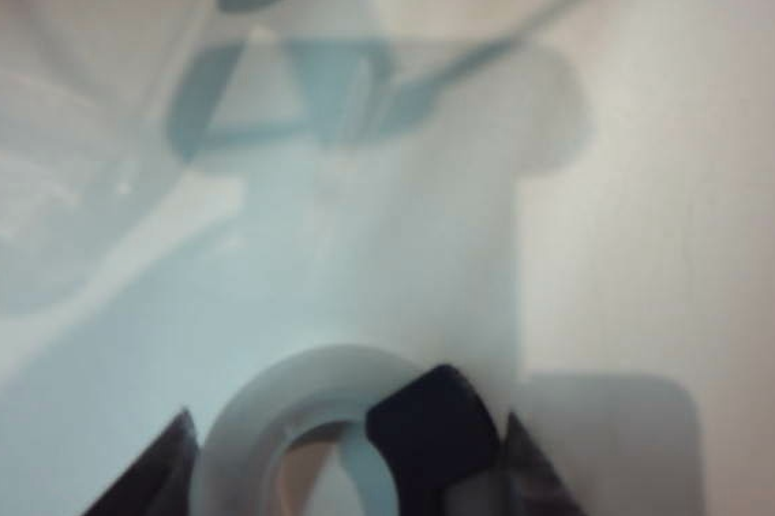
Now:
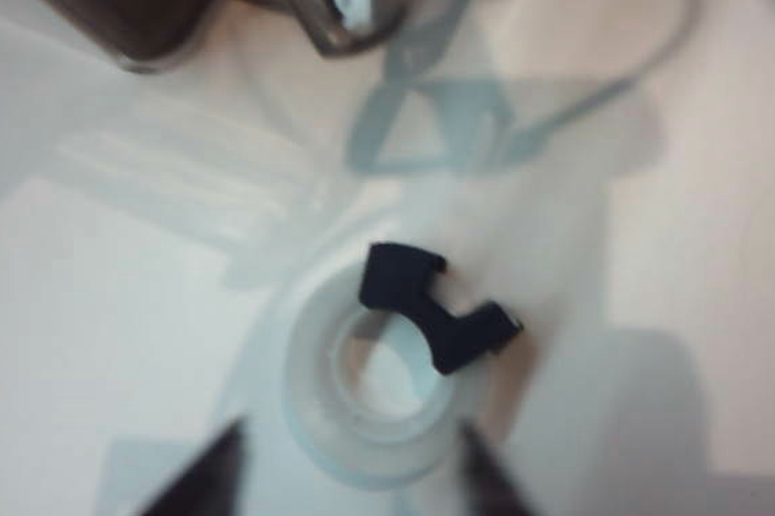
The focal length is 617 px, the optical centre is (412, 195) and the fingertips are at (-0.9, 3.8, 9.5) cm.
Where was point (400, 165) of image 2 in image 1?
[240, 133]
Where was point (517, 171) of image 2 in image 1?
[401, 142]
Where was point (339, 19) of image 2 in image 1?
out of view
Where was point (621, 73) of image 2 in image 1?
[531, 13]
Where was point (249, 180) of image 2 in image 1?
[21, 154]
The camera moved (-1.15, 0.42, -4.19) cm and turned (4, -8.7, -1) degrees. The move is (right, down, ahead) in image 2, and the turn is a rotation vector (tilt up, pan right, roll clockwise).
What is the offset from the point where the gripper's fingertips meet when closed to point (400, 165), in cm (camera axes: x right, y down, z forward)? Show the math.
Same point in image 1: (240, 133)
Lens distortion: small
Corrected for the turn = (240, 133) rotated by (-4, 8.7, 1) degrees = (339, 175)
Disparity in x = 339 - 400 = -61 px
Pixels from centre = 339 - 412 = -73 px
Depth = (focal length · move right - pixels from centre · move ahead) / disparity = (617 · (-1.15) - (-73) · (-4.19)) / (-61) = (-709.55 - 305.87) / (-61) = -1015.42 / (-61) = 16.6 cm
Right of the camera = (x - centre x) · depth / focal length = (400 - 412) · 16.6 / 617 = -0.3 cm
Down from the camera = (y - centre y) · depth / focal length = (165 - 195) · 16.6 / 617 = -0.8 cm
From the fingertips = (right, down, depth) - fingertips = (-0.3, -0.8, 16.6) - (-0.9, 3.8, 9.5) = (0.6, -4.6, 7.1) cm
Between the fingers? no
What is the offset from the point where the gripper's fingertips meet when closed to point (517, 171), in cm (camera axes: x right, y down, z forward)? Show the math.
Same point in image 1: (401, 142)
Lens distortion: small
Corrected for the turn = (401, 142) rotated by (-4, 8.7, 1) degrees = (496, 186)
Disparity in x = 496 - 517 = -21 px
Pixels from centre = 496 - 412 = 84 px
Depth = (focal length · move right - pixels from centre · move ahead) / disparity = (617 · (-1.15) - 84 · (-4.19)) / (-21) = (-709.55 - (-351.96)) / (-21) = -357.59 / (-21) = 17.0 cm
Right of the camera = (x - centre x) · depth / focal length = (517 - 412) · 17.0 / 617 = 2.9 cm
Down from the camera = (y - centre y) · depth / focal length = (171 - 195) · 17.0 / 617 = -0.7 cm
From the fingertips = (right, down, depth) - fingertips = (2.9, -0.7, 17.0) - (-0.9, 3.8, 9.5) = (3.8, -4.5, 7.5) cm
Between the fingers? no
